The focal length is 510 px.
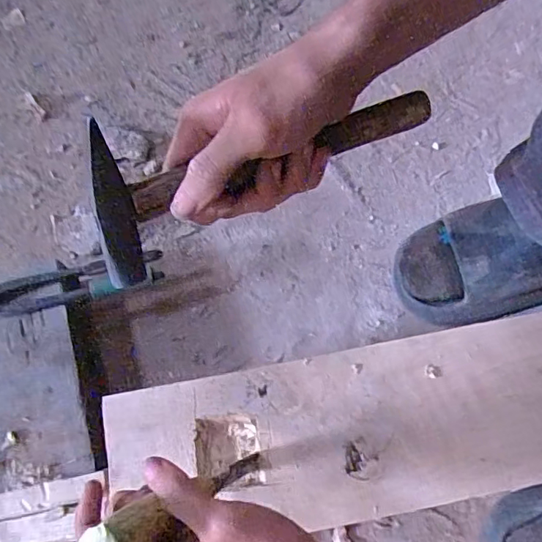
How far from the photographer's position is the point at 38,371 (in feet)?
1.676

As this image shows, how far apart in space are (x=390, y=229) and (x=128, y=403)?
1.231 feet

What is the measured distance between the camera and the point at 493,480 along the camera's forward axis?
41.2 centimetres

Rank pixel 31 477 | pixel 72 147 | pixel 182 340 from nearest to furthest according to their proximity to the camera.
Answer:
pixel 31 477
pixel 182 340
pixel 72 147

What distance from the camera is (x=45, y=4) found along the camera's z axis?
84.3cm

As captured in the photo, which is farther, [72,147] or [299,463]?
[72,147]

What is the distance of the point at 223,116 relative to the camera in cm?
26.6

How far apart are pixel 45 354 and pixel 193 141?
1.120 feet

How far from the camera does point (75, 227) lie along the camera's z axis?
0.633 metres

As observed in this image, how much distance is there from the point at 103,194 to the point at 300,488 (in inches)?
11.10

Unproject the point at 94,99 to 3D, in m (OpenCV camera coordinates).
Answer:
(-0.256, -0.249, 0.743)

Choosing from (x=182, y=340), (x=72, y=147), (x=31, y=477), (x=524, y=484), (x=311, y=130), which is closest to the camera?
(x=311, y=130)

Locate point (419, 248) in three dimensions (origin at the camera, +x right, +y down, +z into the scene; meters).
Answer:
(0.149, -0.022, 0.513)

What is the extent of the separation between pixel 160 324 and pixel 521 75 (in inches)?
23.84

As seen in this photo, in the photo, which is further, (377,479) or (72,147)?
(72,147)

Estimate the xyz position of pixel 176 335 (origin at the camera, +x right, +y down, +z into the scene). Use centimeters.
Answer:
(-11.1, 7.6, 59.7)

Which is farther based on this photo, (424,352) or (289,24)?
(289,24)

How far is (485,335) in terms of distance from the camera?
18.11 inches

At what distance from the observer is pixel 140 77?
30.20 inches

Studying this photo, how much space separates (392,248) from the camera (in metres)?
0.629

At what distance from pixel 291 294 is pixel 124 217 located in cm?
35.8

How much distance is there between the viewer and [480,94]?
28.16 inches

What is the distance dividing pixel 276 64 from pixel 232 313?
1.236 feet
